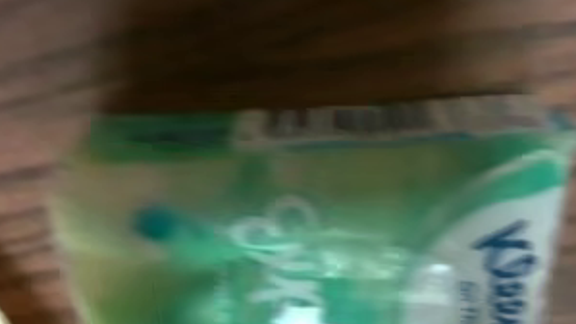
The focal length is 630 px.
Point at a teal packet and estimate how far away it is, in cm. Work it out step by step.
Position in the image: (309, 249)
Opposite edges: (69, 278), (554, 253)
Span in pixels = √((554 - 69)² + (278 - 253)²) = 486 px
Actual span ≈ 7.1 cm
Depth = focal length × actual span / span in pixels = 630 × 7.1 / 486 = 9.2 cm
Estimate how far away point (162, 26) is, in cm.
10.0
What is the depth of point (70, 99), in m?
0.106
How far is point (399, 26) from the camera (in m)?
0.101
